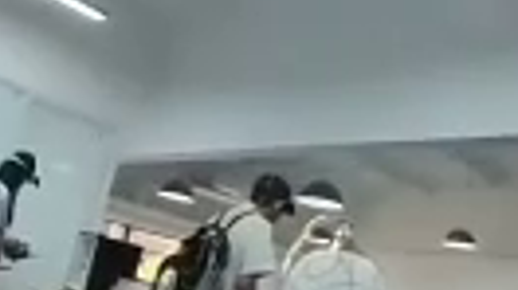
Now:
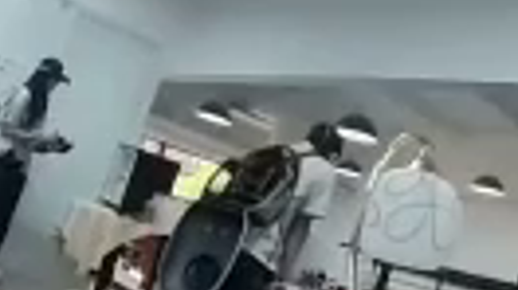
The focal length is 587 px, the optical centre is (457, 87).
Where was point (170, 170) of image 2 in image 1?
[134, 253]
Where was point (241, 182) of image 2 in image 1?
[199, 264]
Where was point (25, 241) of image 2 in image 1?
out of view
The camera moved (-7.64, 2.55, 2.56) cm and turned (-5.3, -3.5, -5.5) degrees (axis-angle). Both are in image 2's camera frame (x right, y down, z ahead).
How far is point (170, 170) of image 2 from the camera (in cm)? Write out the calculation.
Match in image 1: (134, 253)
Lens distortion: too large to triangulate
Estimated depth ~ 385.0 cm
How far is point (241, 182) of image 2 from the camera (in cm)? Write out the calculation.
Match in image 1: (199, 264)
Lens distortion: too large to triangulate
Estimated depth ~ 225.4 cm
